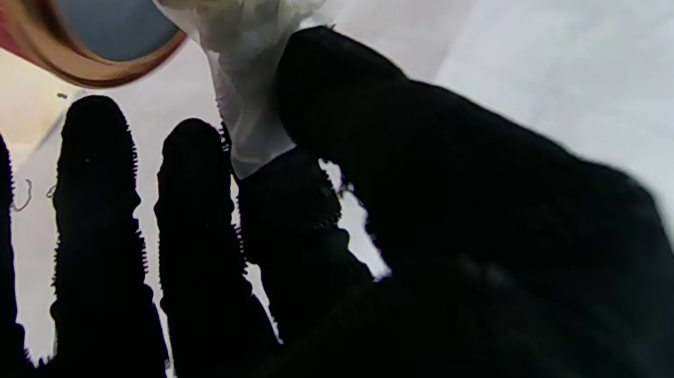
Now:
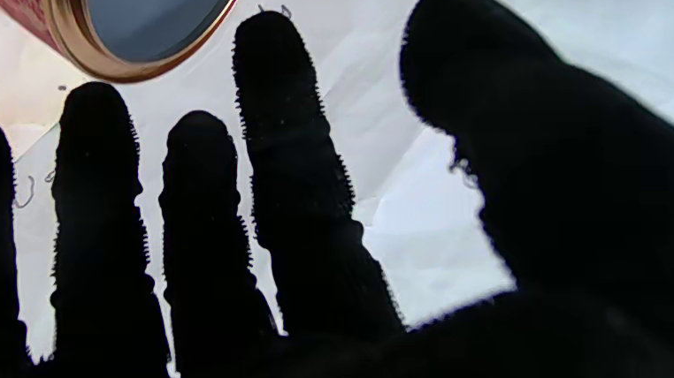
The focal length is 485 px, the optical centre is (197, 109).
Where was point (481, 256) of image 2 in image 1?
hidden
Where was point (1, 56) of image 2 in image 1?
out of view
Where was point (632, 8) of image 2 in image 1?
out of view
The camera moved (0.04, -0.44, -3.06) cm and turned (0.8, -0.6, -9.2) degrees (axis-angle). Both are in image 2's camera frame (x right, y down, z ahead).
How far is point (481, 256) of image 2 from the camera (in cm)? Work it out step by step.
Match in image 1: hidden, so can't triangulate
Depth by eye ≈ 29.5 cm
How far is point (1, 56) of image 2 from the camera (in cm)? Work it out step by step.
Match in image 1: out of view, so can't triangulate
Depth by eye ≈ 33.6 cm
